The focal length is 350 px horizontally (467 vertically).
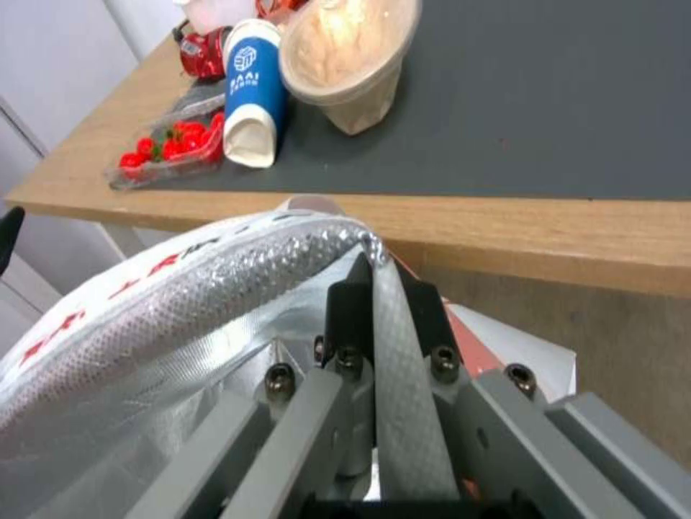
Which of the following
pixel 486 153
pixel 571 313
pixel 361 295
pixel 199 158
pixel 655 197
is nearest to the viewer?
pixel 361 295

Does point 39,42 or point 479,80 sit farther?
point 39,42

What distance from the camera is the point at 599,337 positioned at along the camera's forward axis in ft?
2.869

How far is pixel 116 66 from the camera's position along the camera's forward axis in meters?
1.170

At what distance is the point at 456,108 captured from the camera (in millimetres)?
319

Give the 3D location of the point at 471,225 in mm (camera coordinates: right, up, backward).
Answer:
(86, 19, -243)

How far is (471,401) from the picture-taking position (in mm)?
82

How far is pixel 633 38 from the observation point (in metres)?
0.283

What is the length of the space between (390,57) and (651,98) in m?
0.186

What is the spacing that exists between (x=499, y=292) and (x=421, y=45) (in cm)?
77.3

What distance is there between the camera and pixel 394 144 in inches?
12.79

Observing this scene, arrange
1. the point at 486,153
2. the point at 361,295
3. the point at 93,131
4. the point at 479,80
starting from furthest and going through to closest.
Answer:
the point at 93,131, the point at 479,80, the point at 486,153, the point at 361,295

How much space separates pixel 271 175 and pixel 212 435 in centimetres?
32.2

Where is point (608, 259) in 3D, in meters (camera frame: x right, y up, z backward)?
(0.147, 0.001, -0.194)

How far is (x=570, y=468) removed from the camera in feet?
0.203

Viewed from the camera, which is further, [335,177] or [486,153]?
[335,177]

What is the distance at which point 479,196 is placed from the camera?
0.835ft

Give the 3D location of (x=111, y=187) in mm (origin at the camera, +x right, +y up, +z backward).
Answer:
(-347, 82, -511)

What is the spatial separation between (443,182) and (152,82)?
71.6 cm

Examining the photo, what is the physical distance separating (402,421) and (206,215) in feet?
1.139

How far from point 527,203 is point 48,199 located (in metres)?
0.703

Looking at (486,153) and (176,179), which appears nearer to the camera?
(486,153)

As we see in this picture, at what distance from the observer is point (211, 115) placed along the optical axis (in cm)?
48.9
